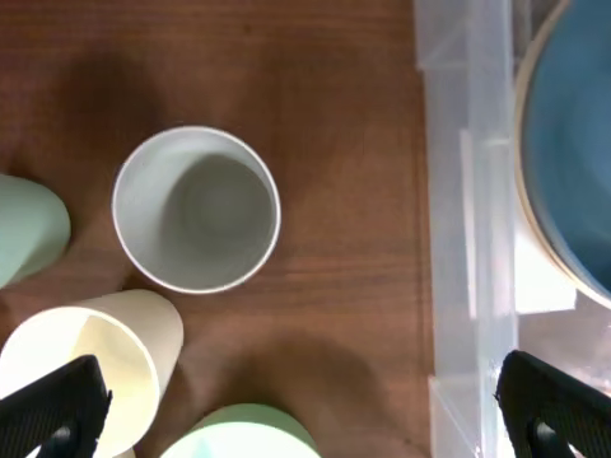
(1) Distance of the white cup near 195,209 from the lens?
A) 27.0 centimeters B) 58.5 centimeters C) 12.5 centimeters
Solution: A
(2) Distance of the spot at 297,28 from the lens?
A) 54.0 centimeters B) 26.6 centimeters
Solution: B
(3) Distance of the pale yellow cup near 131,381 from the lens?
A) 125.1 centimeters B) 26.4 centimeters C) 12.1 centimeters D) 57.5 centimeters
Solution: B
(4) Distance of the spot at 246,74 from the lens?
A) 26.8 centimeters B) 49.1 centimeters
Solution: A
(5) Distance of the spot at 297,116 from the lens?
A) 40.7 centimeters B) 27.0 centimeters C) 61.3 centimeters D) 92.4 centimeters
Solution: B
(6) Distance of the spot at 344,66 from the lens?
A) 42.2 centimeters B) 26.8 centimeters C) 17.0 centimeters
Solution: B
